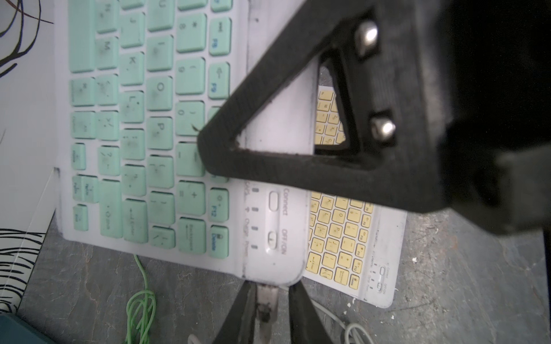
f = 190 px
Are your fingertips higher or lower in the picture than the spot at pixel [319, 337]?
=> higher
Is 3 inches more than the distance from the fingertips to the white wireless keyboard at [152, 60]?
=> no
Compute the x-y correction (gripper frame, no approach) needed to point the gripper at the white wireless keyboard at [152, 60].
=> 2.2 inches to the left / 3.6 inches up
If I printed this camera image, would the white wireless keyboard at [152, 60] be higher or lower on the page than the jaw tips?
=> higher
